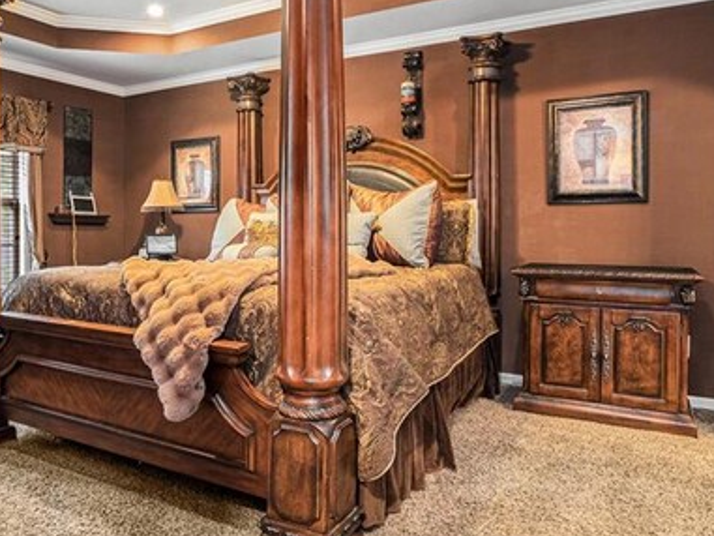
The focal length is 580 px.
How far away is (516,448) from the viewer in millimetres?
2939

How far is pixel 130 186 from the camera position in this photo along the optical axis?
18.6ft

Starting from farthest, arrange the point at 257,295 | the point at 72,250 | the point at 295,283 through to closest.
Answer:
the point at 72,250 → the point at 257,295 → the point at 295,283

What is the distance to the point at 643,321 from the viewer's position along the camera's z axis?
10.7 feet

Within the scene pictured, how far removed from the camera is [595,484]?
2.55 metres

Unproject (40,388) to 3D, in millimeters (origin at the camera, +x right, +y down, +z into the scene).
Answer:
(-1515, 575, 2660)

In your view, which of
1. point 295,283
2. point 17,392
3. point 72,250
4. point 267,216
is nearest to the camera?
point 295,283

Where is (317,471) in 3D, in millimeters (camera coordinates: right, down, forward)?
(-128, 628, 1808)

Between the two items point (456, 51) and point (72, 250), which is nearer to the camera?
point (456, 51)

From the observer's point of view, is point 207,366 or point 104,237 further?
point 104,237

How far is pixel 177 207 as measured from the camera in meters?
5.19

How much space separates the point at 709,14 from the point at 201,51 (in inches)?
138

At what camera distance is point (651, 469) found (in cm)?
272

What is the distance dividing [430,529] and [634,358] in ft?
5.76

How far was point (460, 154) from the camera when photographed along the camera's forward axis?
422cm

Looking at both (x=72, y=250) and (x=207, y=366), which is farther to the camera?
(x=72, y=250)

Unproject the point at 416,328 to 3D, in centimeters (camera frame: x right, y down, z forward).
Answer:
(25, 26, 254)

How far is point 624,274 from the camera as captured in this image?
10.7ft

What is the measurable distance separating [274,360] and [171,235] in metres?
3.67

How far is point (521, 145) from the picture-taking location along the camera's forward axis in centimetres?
405

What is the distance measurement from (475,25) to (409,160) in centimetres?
103

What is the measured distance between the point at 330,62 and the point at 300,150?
11.7 inches

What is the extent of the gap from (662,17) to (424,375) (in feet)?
9.19
